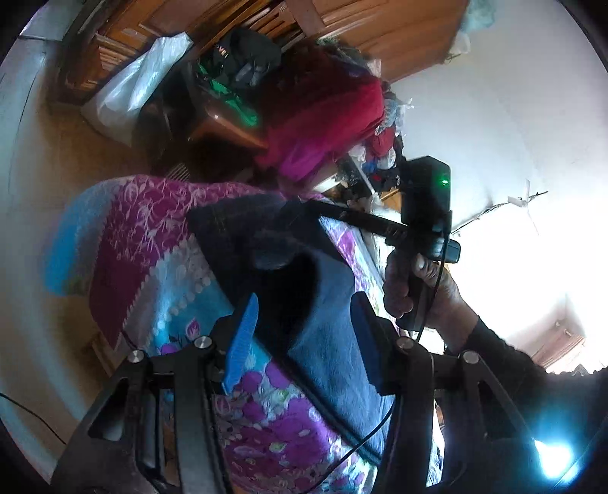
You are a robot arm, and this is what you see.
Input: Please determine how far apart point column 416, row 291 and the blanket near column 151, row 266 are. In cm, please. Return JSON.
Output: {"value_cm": 27.3}
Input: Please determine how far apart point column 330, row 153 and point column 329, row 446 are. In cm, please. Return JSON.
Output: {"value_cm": 109.2}
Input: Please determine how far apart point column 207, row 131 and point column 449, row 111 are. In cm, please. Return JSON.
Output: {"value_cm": 216.9}
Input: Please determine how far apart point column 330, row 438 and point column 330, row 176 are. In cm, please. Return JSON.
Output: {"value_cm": 121.3}
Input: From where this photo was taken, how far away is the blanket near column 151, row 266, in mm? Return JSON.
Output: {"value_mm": 140}
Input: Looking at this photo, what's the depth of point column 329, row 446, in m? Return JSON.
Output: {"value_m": 0.143}
